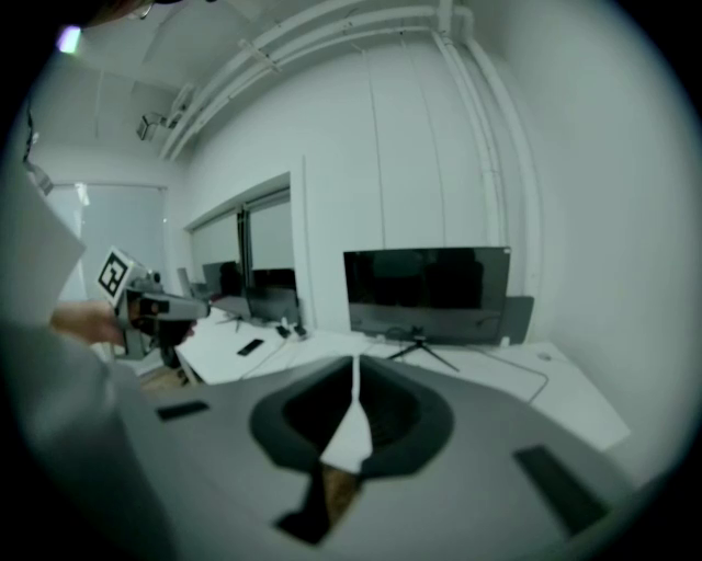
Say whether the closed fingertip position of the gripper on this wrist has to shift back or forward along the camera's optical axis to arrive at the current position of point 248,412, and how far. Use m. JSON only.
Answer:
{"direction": "back", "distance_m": 0.068}

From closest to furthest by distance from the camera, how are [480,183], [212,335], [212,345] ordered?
[480,183] → [212,345] → [212,335]

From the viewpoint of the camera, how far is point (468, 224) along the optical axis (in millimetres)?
681

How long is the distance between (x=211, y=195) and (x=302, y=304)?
1.640 meters

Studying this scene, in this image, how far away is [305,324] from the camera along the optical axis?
1058mm

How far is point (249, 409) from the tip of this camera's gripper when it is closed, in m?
0.072

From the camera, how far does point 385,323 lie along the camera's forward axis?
2.160 feet

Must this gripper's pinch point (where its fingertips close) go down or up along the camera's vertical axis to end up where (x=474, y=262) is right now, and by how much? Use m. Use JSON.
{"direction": "up", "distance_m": 0.094}

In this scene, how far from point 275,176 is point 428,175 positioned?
0.972 m

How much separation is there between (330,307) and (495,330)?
84.2 centimetres

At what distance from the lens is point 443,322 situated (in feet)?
1.865

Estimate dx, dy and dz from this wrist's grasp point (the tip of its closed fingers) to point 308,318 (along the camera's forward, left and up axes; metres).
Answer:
(0.932, 0.297, -0.233)

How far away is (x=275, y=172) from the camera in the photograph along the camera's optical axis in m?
0.973

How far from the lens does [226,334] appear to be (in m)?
0.883

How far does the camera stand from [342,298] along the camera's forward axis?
95.1cm

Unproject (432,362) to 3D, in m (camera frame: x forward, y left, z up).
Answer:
(0.596, -0.318, -0.360)

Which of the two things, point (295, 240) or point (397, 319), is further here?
point (295, 240)

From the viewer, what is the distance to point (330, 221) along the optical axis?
0.910 m

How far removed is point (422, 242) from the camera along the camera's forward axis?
2.516 feet

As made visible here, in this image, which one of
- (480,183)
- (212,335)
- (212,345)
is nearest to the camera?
(480,183)

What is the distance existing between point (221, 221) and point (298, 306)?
149.1 centimetres

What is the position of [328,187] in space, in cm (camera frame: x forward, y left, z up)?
(88.6, 15.5, 50.5)

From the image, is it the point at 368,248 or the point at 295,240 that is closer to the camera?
the point at 368,248

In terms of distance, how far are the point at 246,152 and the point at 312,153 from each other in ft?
2.521

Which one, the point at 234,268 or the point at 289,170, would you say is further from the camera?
the point at 289,170

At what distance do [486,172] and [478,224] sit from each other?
0.793 feet

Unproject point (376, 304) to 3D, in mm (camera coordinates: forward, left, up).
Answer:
(652, -87, -118)
